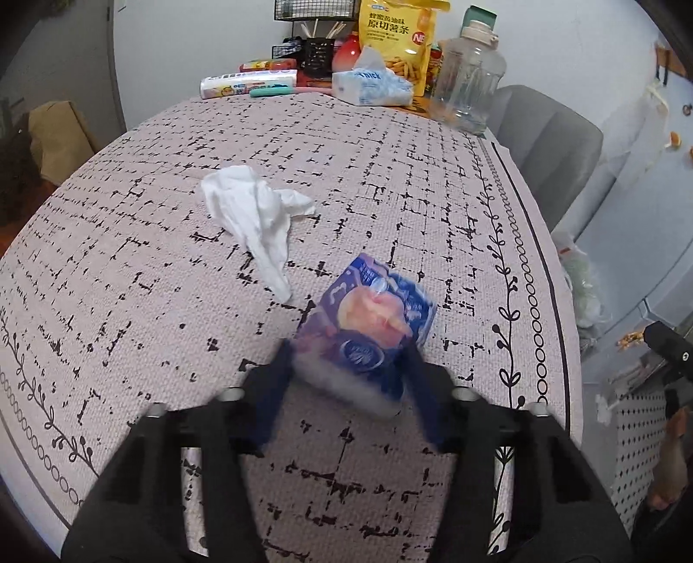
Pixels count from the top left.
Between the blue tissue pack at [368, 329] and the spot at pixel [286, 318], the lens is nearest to the blue tissue pack at [368, 329].
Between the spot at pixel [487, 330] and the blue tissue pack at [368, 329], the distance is 9.3 cm.
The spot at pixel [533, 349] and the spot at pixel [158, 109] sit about 169.1 cm from each other.
